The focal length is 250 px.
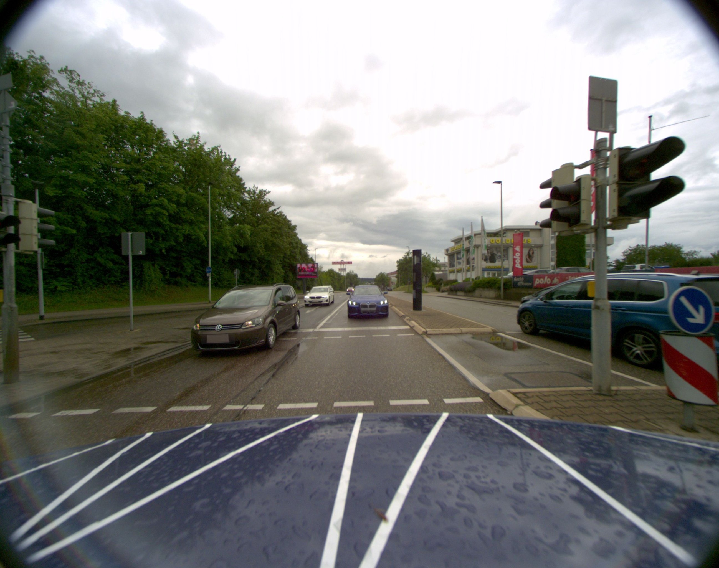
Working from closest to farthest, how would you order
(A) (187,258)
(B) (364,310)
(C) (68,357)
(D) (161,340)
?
(C) (68,357)
(D) (161,340)
(B) (364,310)
(A) (187,258)

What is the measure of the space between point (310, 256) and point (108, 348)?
55322 millimetres

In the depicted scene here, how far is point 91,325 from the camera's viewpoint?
11.4 meters

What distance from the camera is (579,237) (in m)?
2.99

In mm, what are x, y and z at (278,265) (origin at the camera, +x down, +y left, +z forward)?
(-3532, 13341, 41060)

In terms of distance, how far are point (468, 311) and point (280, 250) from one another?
2867 centimetres

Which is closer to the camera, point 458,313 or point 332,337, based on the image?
point 332,337

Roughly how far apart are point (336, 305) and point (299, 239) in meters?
43.1

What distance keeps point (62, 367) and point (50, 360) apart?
1000 millimetres

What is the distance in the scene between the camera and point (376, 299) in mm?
11770

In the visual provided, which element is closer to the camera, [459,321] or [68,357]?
[68,357]

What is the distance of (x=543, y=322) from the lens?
648 centimetres

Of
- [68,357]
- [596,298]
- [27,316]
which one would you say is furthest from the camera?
[27,316]

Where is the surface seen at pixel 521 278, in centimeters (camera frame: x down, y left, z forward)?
(-69, -1274, 2000)

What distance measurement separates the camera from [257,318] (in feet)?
19.5

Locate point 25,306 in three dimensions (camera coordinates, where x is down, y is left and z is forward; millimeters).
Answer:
(1158, 19626, 14790)

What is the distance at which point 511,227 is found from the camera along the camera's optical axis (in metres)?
49.0

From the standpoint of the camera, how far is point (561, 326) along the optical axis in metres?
5.88

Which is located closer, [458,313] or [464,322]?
[464,322]

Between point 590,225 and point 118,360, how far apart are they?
29.1ft

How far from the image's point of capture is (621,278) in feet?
40.9

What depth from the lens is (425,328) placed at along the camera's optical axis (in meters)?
8.40

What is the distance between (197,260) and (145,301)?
7537 millimetres
